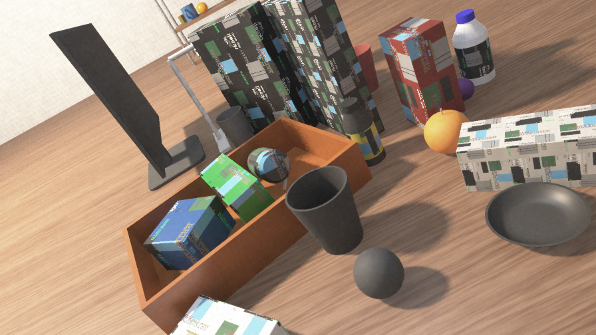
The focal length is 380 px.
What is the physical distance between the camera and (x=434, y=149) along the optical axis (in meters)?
0.578

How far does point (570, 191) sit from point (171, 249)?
547 mm

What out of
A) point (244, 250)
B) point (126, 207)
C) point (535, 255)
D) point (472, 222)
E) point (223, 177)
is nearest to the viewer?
point (535, 255)

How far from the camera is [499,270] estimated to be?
0.402m

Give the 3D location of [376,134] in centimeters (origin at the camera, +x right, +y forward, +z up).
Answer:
(13.1, 63.5, 5.5)

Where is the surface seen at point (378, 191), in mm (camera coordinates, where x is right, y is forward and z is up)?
(124, 593, -37)

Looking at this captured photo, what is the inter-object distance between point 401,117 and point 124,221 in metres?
0.680

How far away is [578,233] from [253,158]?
511 millimetres

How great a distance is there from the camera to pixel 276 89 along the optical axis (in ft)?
2.629

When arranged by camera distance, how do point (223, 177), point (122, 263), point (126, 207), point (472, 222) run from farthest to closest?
point (126, 207), point (122, 263), point (223, 177), point (472, 222)

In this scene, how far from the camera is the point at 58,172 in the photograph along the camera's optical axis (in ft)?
5.278

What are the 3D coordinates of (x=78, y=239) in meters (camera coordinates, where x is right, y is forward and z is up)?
(-0.549, 0.955, -0.180)

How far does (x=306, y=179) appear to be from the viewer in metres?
0.535

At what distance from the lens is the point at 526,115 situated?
18.60 inches

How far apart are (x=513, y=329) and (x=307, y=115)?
586mm

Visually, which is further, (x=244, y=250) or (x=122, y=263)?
(x=122, y=263)

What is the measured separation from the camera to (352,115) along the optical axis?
2.005ft

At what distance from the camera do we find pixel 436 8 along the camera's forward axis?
1.154 meters

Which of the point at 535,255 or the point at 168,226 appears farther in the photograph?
the point at 168,226

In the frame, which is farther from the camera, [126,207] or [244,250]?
[126,207]

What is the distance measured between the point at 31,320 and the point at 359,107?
2.438 feet

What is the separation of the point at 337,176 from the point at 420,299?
0.186 meters

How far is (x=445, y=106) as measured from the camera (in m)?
0.622
